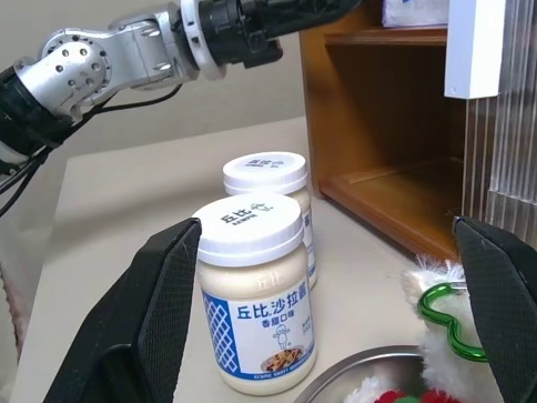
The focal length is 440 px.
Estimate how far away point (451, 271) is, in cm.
16.8
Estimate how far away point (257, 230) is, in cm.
20.9
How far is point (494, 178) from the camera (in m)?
0.248
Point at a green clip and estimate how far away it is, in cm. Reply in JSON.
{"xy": [465, 351], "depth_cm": 13.0}
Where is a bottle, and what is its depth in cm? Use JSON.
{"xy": [252, 257], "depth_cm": 20.5}
